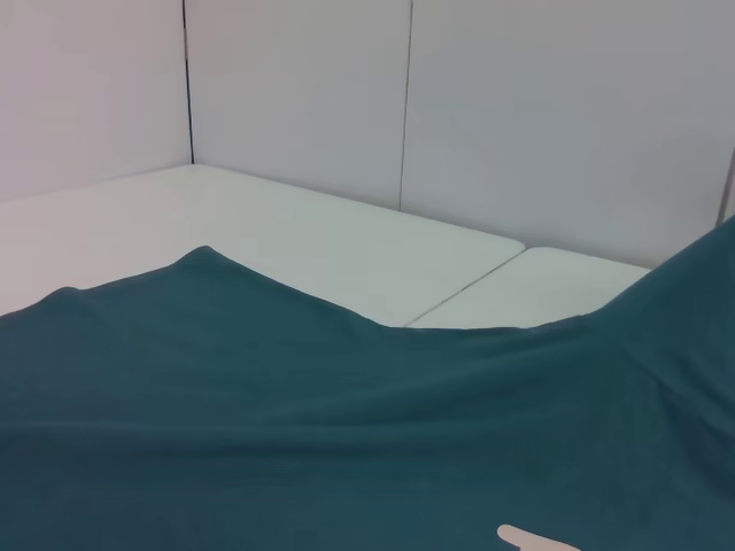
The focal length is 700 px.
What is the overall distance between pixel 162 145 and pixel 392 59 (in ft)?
1.323

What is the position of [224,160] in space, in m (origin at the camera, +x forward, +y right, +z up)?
(1.111, -0.215, 0.191)

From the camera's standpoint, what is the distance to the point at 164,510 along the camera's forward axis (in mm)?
389

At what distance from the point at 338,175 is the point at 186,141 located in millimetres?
288

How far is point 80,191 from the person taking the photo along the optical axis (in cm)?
96.5

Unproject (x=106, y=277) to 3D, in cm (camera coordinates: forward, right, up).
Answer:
(69.7, -25.2, 0.3)

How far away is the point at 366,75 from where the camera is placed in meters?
0.925

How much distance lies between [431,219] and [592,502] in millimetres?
554

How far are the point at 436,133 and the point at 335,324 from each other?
1.259 feet

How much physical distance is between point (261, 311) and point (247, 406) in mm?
154

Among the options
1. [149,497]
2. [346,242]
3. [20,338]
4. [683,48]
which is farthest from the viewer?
[346,242]

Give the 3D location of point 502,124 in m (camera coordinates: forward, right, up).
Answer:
(0.839, 0.169, 0.186)

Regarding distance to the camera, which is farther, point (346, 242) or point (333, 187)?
point (333, 187)

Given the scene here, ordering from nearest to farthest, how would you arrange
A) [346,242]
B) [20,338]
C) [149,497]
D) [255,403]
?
[149,497]
[255,403]
[20,338]
[346,242]

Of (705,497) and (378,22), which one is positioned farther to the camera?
(378,22)

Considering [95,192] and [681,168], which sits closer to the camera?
[681,168]

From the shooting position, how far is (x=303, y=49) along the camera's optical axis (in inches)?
38.09

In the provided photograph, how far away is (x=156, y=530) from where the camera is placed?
37.4cm

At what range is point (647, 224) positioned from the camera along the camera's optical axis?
77.6 cm

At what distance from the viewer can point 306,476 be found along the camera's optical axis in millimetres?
418

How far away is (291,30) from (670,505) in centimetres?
78.7

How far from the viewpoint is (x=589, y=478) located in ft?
1.392

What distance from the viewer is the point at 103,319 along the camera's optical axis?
59.8cm
